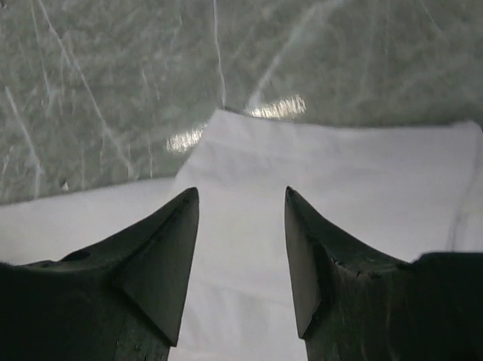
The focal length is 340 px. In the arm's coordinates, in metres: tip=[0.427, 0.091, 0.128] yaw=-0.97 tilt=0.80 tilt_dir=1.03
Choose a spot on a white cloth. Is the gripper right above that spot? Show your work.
White cloth: at (413, 191)
Where the gripper would land: (305, 158)
Offset right in the picture: about 0.075 m
Offset up in the picture: about -0.018 m
Picture right, in the arm's axes = (cos(yaw), sin(yaw)) = (cos(-0.97), sin(-0.97)) = (0.565, -0.825)
Picture up, in the arm's axes = (-sin(yaw), cos(yaw)) = (0.825, 0.565)
Move = offset right * picture right + offset up * picture up = 0.075 * (0.565, -0.825) + (-0.018) * (0.825, 0.565) = (0.028, -0.072) m
New position = tip + move = (0.427, 0.091) + (0.028, -0.072) = (0.455, 0.019) m
Length of the move = sqrt(0.028^2 + (-0.072)^2) = 0.077 m
Lined up (within 0.02 m)? 0.077 >= 0.02, so no
